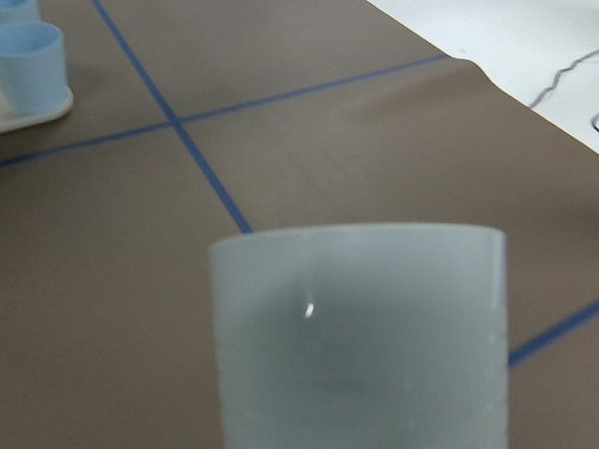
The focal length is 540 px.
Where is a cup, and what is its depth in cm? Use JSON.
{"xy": [362, 334], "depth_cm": 11.9}
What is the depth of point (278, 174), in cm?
54.9
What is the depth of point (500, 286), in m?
0.136
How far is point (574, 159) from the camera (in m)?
0.601
